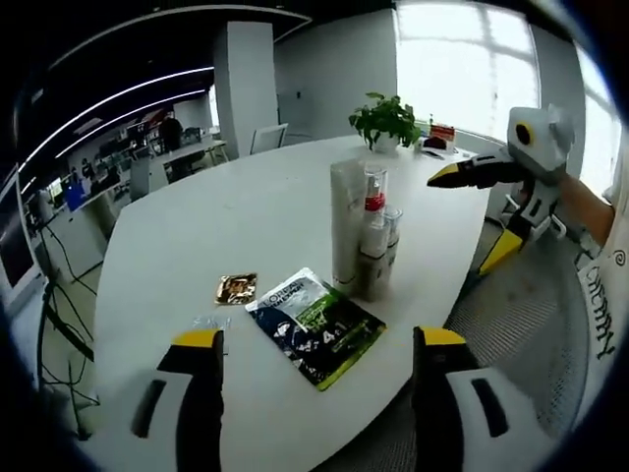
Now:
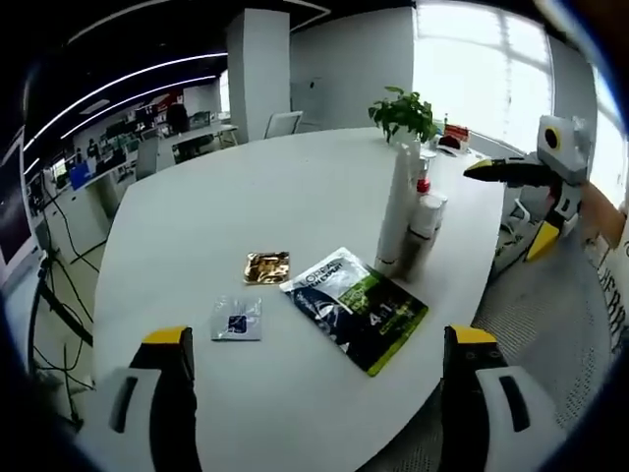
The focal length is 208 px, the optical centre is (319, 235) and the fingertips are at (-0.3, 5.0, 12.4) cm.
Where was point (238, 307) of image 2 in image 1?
[210, 325]
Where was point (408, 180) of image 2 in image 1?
[349, 202]
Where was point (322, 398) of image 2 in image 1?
[277, 409]
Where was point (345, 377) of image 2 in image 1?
[299, 392]
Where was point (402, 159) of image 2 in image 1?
[338, 183]
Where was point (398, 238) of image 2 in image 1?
[349, 259]
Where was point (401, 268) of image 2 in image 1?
[359, 287]
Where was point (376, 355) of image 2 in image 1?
[328, 371]
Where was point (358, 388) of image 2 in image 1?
[309, 403]
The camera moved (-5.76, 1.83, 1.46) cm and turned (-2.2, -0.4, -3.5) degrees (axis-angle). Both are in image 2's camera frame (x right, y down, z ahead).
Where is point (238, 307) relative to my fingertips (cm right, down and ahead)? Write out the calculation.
In image 1: (210, 325)
Lens distortion: too large to triangulate
Depth by eye ≈ 23.6 cm
Right of the camera ≈ -10.1 cm
Down from the camera ≈ 9.0 cm
Offset = (right, down, depth) − fingertips = (-10.1, 9.0, 23.6) − (-0.3, 5.0, 12.4) = (-9.8, 4.0, 11.2) cm
Would closing now pinch that exact spot? no
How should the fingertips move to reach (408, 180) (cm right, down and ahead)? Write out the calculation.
In image 1: (349, 202)
Lens distortion: too large to triangulate
Depth by eye ≈ 18.8 cm
Right of the camera ≈ 8.8 cm
Down from the camera ≈ -5.5 cm
Offset = (right, down, depth) − fingertips = (8.8, -5.5, 18.8) − (-0.3, 5.0, 12.4) = (9.1, -10.5, 6.4) cm
Would closing now pinch that exact spot? no
